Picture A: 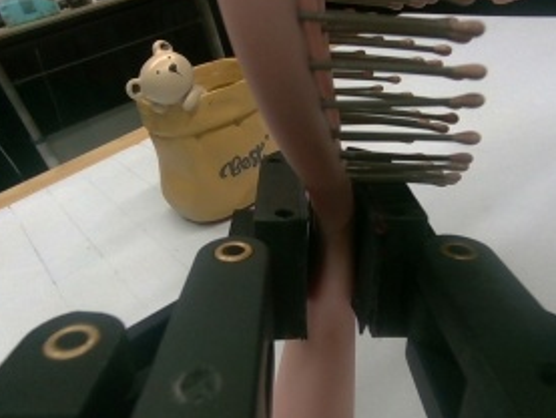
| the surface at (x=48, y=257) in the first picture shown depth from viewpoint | 11 inches |
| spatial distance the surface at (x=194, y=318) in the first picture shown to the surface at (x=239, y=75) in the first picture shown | 10 inches |
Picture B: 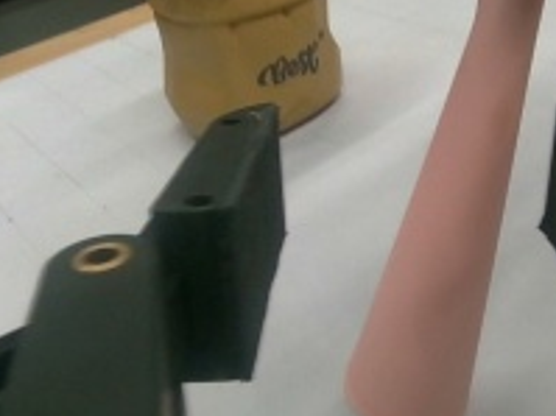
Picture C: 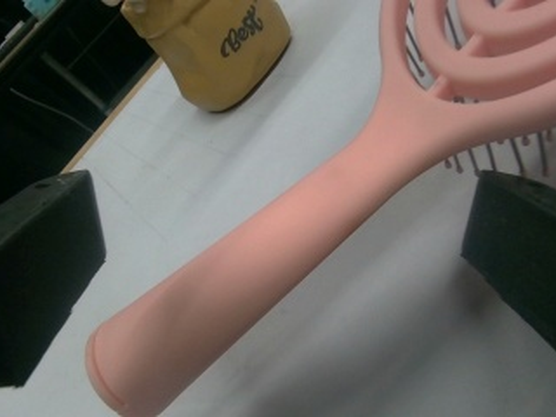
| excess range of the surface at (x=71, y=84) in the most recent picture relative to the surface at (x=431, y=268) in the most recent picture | 52 inches |
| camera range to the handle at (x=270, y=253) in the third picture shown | 3 inches |
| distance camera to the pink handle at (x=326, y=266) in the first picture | 4 inches |
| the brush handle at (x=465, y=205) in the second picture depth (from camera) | 5 inches |
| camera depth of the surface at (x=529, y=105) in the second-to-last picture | 11 inches |
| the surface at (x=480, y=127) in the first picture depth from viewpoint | 12 inches |
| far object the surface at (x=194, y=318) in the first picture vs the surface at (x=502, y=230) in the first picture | The surface at (x=502, y=230) in the first picture |
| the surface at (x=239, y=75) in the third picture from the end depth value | 11 inches |
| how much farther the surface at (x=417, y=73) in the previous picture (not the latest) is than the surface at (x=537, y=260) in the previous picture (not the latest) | 5 inches |
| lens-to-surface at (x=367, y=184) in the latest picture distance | 3 inches |
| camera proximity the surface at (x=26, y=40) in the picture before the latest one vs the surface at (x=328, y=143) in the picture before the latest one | The surface at (x=328, y=143) in the picture before the latest one |
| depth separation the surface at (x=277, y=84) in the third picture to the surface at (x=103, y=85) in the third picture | 52 inches |
